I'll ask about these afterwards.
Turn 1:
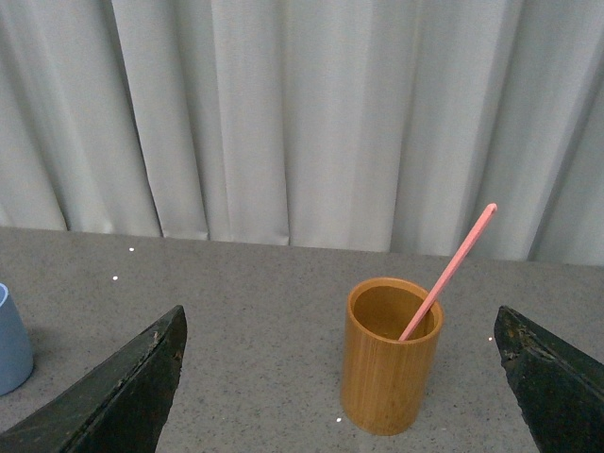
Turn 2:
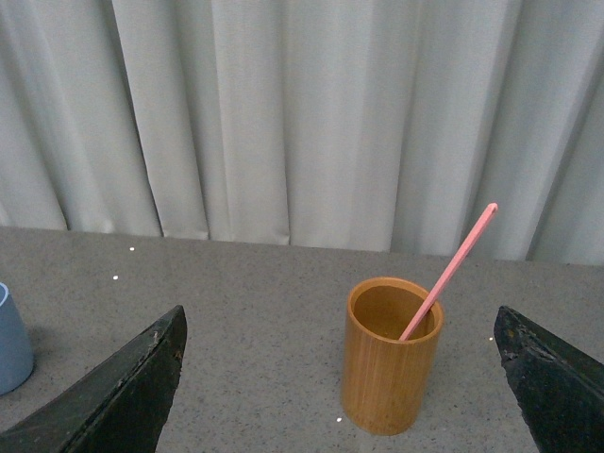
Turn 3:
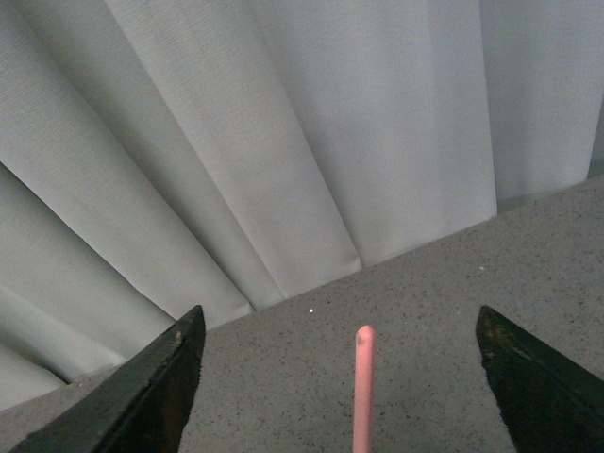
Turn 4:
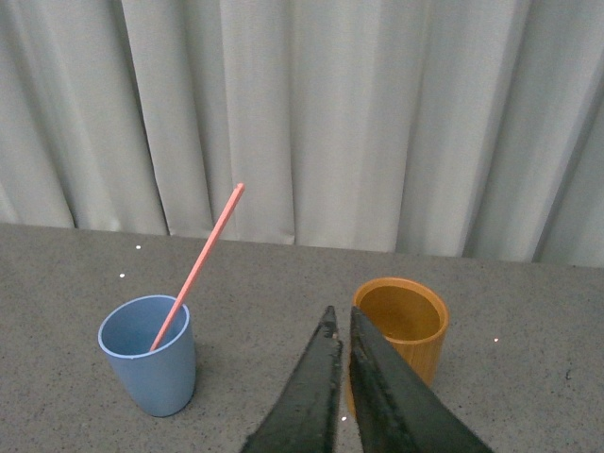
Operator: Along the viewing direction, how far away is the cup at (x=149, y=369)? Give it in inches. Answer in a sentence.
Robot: From where the picture was taken, the cup at (x=149, y=369) is about 12.7 in away.
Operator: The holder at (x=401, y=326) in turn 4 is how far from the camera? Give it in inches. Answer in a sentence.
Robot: Seen from the camera, the holder at (x=401, y=326) in turn 4 lies at a depth of 14.7 in.
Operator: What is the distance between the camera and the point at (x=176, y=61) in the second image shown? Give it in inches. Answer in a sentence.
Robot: The distance from the camera to the point at (x=176, y=61) in the second image shown is 20.1 in.
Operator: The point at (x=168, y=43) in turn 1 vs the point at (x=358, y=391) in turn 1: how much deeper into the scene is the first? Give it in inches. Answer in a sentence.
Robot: The difference in camera distance, the point at (x=168, y=43) in turn 1 minus the point at (x=358, y=391) in turn 1, is 6.0 in.
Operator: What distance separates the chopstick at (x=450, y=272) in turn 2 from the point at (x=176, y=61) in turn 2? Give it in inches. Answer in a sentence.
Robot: From the chopstick at (x=450, y=272) in turn 2 to the point at (x=176, y=61) in turn 2 it is 17.5 in.
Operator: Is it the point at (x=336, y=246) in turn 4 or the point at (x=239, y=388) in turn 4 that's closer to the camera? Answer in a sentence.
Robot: Between the point at (x=239, y=388) in turn 4 and the point at (x=336, y=246) in turn 4, the nearer to the camera turns out to be the point at (x=239, y=388) in turn 4.
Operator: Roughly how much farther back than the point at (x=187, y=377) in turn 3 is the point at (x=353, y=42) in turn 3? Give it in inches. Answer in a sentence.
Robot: From the camera, the point at (x=353, y=42) in turn 3 is more distant than the point at (x=187, y=377) in turn 3 by 8.0 in.
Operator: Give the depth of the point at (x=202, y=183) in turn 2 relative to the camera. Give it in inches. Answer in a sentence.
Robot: Looking through the camera, the point at (x=202, y=183) in turn 2 is about 24.5 in away.
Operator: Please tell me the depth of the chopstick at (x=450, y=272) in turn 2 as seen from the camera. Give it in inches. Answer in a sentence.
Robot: The z-distance from the camera to the chopstick at (x=450, y=272) in turn 2 is 12.3 in.
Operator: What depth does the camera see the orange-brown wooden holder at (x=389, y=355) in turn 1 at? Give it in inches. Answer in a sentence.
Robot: The camera sees the orange-brown wooden holder at (x=389, y=355) in turn 1 at a depth of 11.9 in.
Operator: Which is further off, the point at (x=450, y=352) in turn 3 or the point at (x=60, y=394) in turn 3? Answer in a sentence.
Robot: Depth comparison of the point at (x=450, y=352) in turn 3 and the point at (x=60, y=394) in turn 3: the farther is the point at (x=60, y=394) in turn 3.
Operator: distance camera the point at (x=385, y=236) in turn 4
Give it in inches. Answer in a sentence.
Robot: The depth at the point at (x=385, y=236) in turn 4 is 24.3 in.
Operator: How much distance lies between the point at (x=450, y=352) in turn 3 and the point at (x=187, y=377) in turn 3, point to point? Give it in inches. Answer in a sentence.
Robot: A string stretched from the point at (x=450, y=352) in turn 3 to the point at (x=187, y=377) in turn 3 would measure 12.1 in.
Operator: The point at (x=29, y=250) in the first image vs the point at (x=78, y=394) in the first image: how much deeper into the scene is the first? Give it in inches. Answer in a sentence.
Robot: From the viewpoint, the point at (x=29, y=250) in the first image is farther than the point at (x=78, y=394) in the first image by approximately 21.8 in.
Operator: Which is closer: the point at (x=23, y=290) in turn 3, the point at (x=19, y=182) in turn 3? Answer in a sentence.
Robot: Of the point at (x=19, y=182) in turn 3 and the point at (x=23, y=290) in turn 3, the one nearer the lens is the point at (x=19, y=182) in turn 3.
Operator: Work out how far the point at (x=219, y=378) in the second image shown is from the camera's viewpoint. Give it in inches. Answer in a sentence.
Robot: The distance between the camera and the point at (x=219, y=378) in the second image shown comes out to 16.2 in.
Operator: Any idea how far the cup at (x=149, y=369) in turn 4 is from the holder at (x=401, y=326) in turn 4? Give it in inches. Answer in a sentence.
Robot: As the crow flies, the cup at (x=149, y=369) in turn 4 to the holder at (x=401, y=326) in turn 4 is 9.4 in.
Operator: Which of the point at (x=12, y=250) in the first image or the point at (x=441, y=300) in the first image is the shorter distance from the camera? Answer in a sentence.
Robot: Between the point at (x=441, y=300) in the first image and the point at (x=12, y=250) in the first image, the nearer to the camera turns out to be the point at (x=441, y=300) in the first image.
